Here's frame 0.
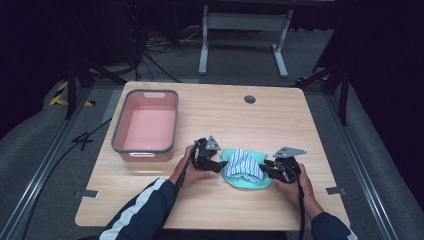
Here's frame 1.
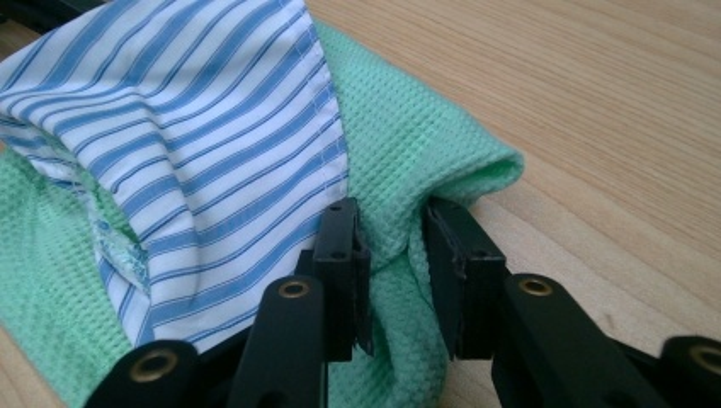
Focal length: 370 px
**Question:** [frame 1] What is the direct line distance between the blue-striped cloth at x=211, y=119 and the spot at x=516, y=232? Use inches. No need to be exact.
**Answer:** 4

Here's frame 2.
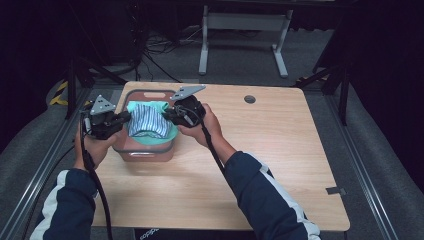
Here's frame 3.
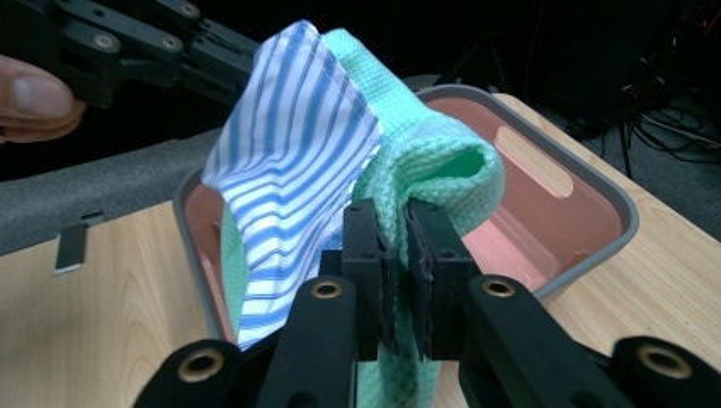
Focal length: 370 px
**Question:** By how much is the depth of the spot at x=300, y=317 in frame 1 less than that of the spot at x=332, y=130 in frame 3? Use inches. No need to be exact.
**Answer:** 3

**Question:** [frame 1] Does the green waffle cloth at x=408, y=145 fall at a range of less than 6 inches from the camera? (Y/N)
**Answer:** Y

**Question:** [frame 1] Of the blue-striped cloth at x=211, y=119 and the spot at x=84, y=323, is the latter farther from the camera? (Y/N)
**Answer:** N

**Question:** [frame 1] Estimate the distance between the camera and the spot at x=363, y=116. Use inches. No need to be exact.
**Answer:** 4

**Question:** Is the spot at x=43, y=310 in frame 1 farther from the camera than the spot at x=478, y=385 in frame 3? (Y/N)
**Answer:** Y

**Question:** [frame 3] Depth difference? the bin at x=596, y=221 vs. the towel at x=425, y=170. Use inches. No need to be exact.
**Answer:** 7

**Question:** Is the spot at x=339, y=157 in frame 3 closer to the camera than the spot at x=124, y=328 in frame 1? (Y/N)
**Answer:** N

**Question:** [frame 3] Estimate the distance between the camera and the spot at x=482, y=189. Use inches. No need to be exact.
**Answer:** 4

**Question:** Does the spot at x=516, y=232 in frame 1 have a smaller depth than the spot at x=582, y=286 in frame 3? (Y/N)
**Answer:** Y

